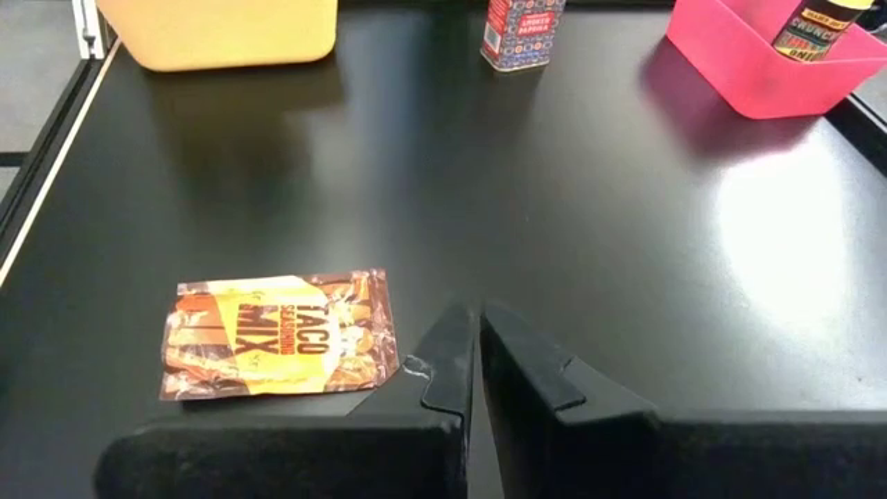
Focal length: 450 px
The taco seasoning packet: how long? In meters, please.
0.124m
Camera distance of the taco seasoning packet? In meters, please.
0.260m
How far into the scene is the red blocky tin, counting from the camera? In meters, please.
0.439m
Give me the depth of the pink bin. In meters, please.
0.449m
